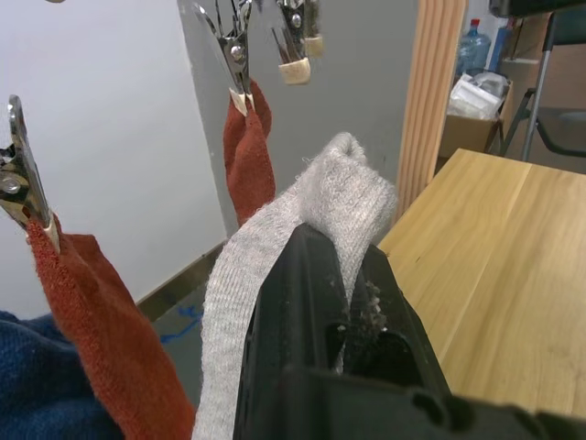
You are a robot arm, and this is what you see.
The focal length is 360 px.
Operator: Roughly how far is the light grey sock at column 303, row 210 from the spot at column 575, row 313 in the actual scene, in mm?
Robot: ~299 millimetres
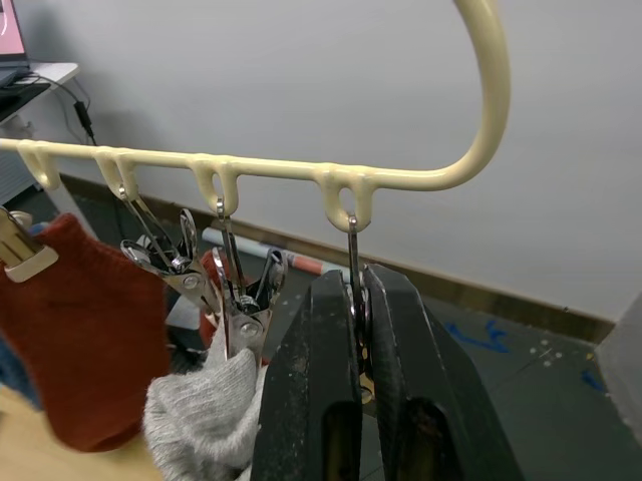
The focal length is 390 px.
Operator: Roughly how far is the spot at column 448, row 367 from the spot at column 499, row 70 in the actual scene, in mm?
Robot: ~54 millimetres
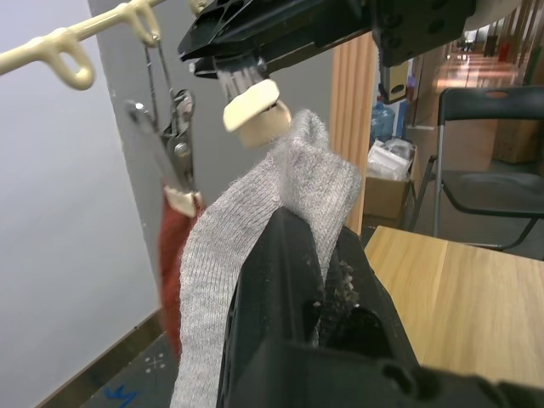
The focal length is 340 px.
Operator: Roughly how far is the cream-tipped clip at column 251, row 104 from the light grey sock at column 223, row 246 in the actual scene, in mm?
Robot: ~46 millimetres
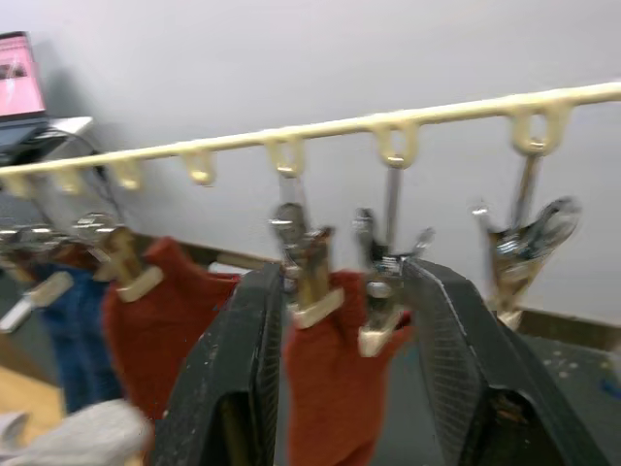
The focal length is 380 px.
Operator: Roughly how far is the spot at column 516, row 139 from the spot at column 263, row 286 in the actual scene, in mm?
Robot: ~110 millimetres
